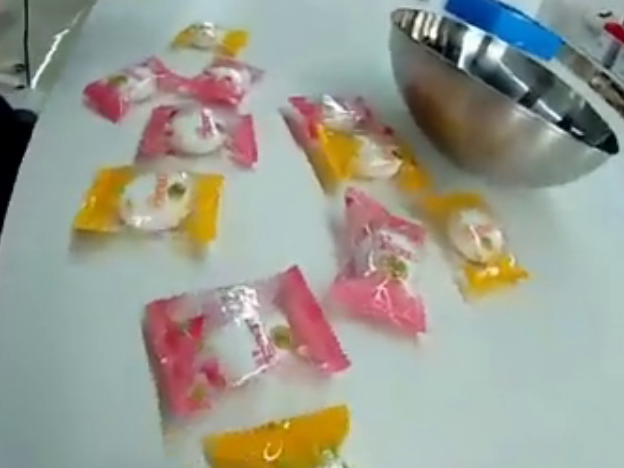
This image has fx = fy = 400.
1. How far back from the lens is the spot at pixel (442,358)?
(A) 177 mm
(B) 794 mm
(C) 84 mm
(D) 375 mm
A
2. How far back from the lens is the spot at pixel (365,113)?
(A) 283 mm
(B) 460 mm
A
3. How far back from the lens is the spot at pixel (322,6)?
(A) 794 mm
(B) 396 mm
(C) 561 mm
C
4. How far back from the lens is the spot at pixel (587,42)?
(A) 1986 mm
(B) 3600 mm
A
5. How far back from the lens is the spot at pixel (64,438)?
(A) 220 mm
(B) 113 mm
B
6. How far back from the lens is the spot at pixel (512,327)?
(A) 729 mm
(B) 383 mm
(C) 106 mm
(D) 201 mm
D
